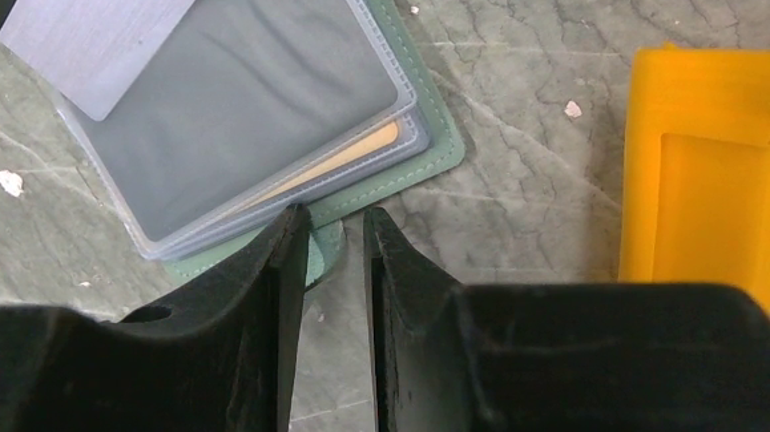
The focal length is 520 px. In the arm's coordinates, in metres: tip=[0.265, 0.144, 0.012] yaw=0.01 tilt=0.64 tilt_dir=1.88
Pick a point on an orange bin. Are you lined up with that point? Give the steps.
Orange bin: pixel (697, 132)
Going straight down, the gripper lands at: (344, 209)
Error right in the image ≈ 0.073 m
Error up in the image ≈ 0.035 m
Image right, in the arm's axes = (cos(yaw), sin(yaw)) = (cos(0.01), sin(0.01)) = (1.000, 0.010)
Image up, in the arm's axes = (-sin(yaw), cos(yaw)) = (-0.010, 1.000)
Move = error right × image right + error up × image up = 0.073 × (1.000, 0.010) + 0.035 × (-0.010, 1.000) = (0.073, 0.036) m
Target = tip + move = (0.265, 0.144) + (0.073, 0.036) = (0.338, 0.180) m
Length of the move = √(0.073² + 0.036²) = 0.081 m
Lined up (within 0.02 m)? 0.081 ≥ 0.02, so no
